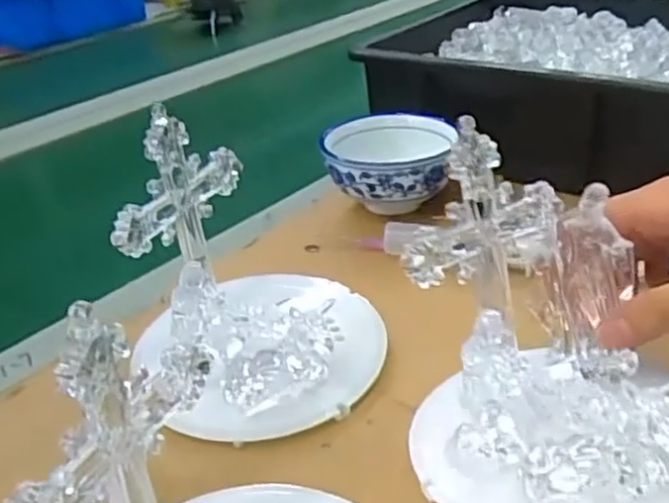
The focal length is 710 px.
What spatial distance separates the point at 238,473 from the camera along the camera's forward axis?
0.312 m

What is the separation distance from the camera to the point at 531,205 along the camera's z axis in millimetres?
310

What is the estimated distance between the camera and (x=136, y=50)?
1232 mm

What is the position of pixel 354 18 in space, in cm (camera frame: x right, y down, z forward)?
(3.2, -37.0, 113.3)

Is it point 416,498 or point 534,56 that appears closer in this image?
point 416,498

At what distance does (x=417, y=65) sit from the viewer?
1.766ft

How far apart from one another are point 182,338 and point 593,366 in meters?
0.188

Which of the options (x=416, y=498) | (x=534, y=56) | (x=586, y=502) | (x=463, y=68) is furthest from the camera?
(x=534, y=56)

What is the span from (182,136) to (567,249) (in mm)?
185

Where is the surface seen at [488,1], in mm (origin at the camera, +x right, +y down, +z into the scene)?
(161, -261, 746)

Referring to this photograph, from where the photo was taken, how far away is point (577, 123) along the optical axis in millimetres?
481

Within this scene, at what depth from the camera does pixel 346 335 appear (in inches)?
14.77

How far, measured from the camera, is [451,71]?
0.526 meters

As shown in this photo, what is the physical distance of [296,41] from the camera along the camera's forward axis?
1054mm

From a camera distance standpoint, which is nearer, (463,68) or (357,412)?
(357,412)

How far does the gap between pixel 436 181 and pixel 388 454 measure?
224mm

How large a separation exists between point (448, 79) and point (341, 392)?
28.5 cm

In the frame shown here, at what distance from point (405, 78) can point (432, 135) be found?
0.168 feet

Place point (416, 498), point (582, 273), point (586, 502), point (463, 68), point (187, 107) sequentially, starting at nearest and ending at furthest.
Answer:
point (586, 502) < point (416, 498) < point (582, 273) < point (463, 68) < point (187, 107)

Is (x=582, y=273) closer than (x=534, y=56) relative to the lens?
Yes

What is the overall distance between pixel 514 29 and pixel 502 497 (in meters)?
0.543

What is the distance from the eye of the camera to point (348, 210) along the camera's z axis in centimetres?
51.3

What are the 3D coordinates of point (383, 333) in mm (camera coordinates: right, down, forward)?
(26, 43, 378)
